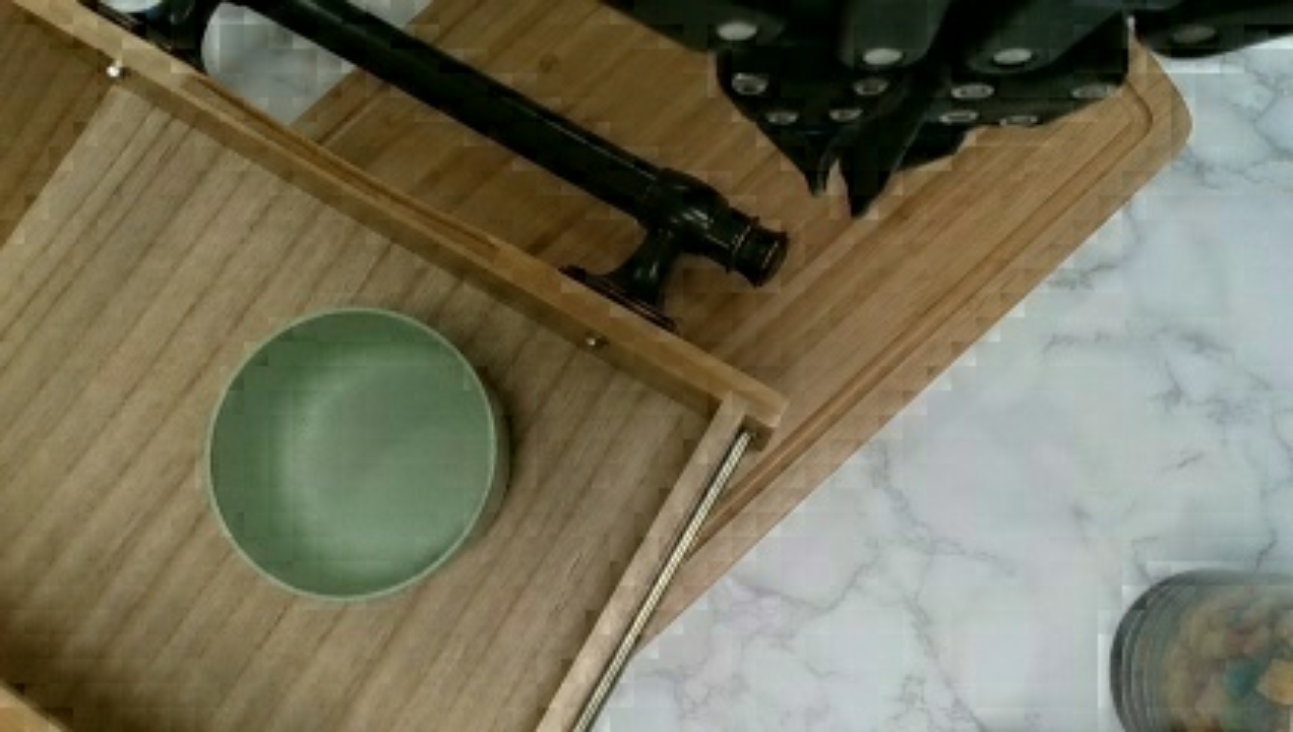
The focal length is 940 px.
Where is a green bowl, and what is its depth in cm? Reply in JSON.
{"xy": [355, 449], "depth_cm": 41.5}
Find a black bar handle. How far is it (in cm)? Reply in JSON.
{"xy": [504, 114], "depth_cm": 37.0}
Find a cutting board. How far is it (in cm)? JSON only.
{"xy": [977, 245], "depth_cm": 43.0}
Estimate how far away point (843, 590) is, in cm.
42.5
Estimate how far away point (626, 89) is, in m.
0.45
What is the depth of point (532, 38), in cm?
46.1
